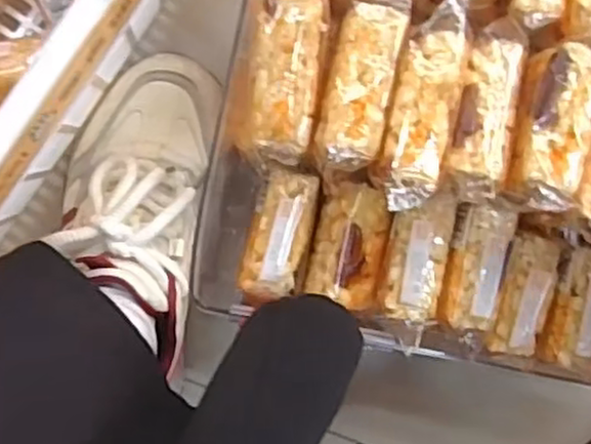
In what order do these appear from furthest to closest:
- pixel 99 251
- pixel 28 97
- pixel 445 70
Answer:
pixel 99 251, pixel 445 70, pixel 28 97

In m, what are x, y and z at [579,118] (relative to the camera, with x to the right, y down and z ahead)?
(0.143, -0.052, 0.359)

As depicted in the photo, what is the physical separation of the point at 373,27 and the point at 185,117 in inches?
5.71

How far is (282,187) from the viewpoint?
412 mm

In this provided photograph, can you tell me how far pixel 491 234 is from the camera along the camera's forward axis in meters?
0.42

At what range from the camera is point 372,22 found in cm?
36.6

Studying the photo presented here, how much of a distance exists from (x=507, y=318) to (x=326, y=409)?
15.5 cm

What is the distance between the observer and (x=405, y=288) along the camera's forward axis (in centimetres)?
41.8

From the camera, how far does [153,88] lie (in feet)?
1.50

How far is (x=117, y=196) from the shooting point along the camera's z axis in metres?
0.40

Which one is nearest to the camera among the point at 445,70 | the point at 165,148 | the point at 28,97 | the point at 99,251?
the point at 28,97

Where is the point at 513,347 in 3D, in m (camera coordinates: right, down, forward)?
(0.131, 0.075, 0.428)

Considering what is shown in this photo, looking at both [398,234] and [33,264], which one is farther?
[398,234]

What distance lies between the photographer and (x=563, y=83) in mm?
358

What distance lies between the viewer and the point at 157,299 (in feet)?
1.32

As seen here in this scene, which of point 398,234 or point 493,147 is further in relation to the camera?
point 398,234

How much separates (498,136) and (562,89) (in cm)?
3.9

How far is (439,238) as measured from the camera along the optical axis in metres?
0.42

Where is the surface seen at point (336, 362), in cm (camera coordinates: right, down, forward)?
(2.0, 6.9, 35.5)

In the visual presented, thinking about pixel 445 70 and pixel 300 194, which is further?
pixel 300 194

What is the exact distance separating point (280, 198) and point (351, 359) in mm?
100

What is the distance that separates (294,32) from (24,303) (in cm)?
18.2
